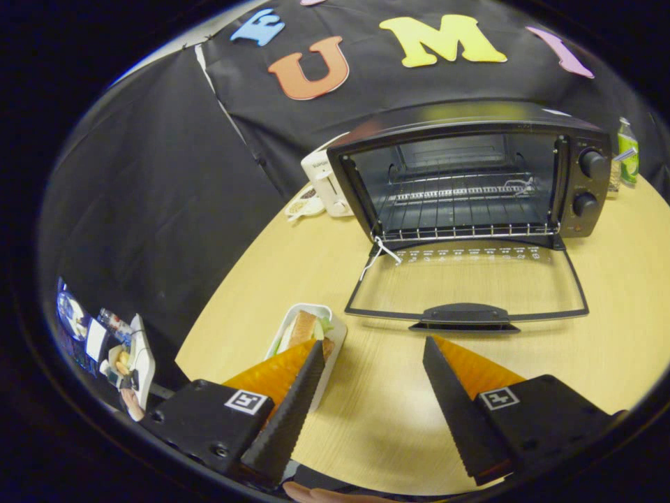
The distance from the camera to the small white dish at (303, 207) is 56.8 cm.
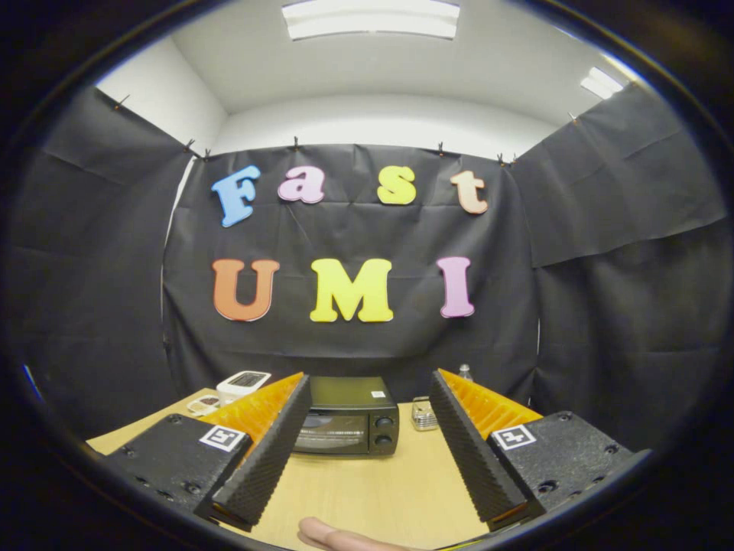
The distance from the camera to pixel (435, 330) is 97.9 cm.
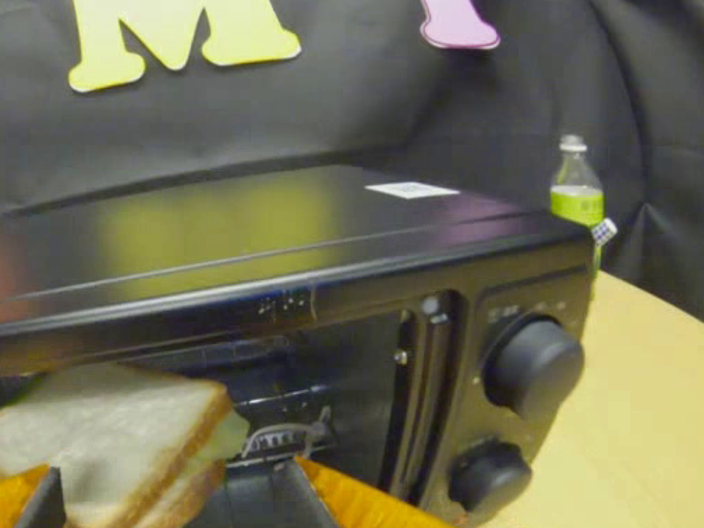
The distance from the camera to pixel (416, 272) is 10.7 cm.
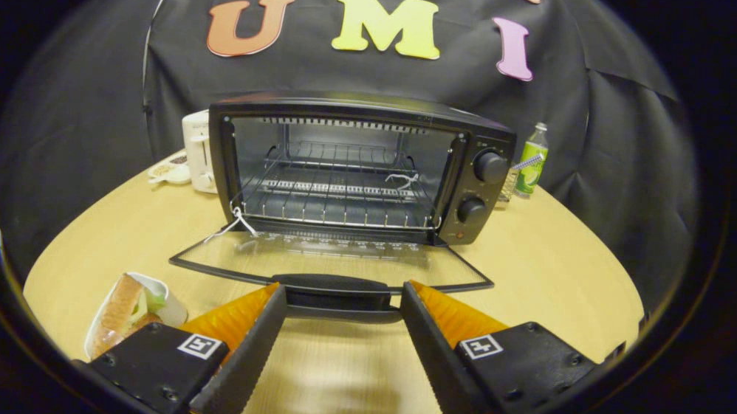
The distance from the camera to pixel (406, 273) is 25.9 cm.
